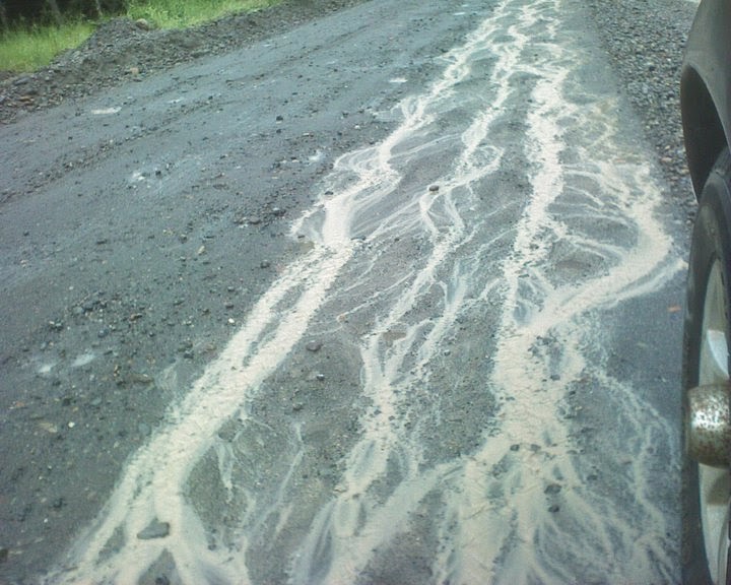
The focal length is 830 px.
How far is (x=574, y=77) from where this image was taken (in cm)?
654

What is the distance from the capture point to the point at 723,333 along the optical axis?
198 centimetres

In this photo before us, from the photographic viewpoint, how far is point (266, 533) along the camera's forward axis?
2.57 meters

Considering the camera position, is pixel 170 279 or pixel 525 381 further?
pixel 170 279

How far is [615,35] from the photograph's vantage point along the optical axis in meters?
7.71

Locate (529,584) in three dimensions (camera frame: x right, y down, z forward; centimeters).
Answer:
(46, 82, 233)

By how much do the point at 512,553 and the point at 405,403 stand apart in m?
0.82

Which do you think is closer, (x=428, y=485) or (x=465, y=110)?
(x=428, y=485)

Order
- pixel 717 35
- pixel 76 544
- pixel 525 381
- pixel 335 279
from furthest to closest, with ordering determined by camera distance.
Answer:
pixel 335 279 → pixel 525 381 → pixel 76 544 → pixel 717 35

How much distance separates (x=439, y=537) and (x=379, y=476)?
348 mm

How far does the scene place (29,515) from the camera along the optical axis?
269cm

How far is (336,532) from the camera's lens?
2.55 m

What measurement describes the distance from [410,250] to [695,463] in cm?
232

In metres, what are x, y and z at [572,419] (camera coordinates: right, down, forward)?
(0.73, 0.45, 2.94)

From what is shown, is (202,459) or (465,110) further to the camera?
(465,110)

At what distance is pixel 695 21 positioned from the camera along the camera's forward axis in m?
2.36

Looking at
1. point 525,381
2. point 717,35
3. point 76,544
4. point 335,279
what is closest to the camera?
point 717,35

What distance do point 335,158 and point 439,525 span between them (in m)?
3.24

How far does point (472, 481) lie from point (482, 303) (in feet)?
3.88

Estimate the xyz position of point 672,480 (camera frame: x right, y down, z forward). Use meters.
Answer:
(0.97, 0.59, 2.63)

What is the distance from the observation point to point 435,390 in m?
3.19

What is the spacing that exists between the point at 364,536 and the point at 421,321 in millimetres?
1281

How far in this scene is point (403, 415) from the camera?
3064mm
